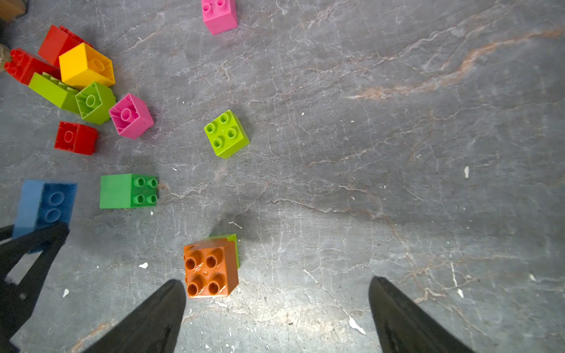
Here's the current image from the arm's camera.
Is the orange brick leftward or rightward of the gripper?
left
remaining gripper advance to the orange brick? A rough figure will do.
3 centimeters
